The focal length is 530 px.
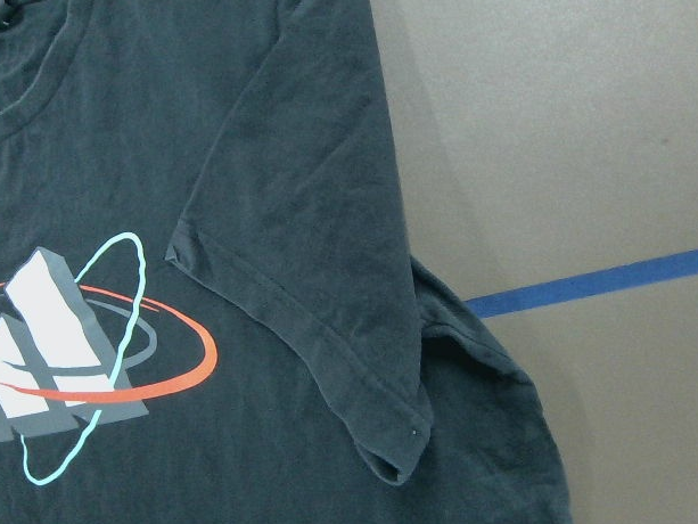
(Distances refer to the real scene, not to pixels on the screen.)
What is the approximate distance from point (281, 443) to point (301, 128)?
159 millimetres

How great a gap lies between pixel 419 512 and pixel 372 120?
0.595 feet

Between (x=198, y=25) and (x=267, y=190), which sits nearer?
(x=267, y=190)

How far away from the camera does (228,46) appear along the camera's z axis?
0.953 ft

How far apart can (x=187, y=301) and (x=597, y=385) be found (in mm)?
210

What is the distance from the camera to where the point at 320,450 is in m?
0.260

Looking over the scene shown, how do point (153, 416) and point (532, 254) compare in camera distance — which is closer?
point (532, 254)

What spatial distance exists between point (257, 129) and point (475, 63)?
0.112 metres

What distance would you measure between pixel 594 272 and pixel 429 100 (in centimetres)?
11.0

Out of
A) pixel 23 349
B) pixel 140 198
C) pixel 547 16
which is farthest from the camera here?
pixel 23 349

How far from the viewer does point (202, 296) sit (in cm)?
29.0

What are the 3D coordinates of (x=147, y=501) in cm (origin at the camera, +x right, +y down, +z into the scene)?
(-11.2, 13.3, 29.2)

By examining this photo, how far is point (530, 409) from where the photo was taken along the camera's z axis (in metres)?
0.225

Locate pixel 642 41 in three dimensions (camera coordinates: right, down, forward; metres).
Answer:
(0.127, -0.095, 0.226)

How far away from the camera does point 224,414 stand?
0.918 feet

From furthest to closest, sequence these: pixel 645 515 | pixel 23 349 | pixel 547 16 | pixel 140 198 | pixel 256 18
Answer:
pixel 23 349
pixel 140 198
pixel 256 18
pixel 547 16
pixel 645 515

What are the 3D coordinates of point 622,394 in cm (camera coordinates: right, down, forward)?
(11.5, 5.6, 22.1)

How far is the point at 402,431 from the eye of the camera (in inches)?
8.26

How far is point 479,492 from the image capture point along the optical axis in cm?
23.0

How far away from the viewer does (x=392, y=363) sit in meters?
0.218

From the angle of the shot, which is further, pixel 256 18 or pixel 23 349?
pixel 23 349

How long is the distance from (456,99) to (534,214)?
6.6 cm

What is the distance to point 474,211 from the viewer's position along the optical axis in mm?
245
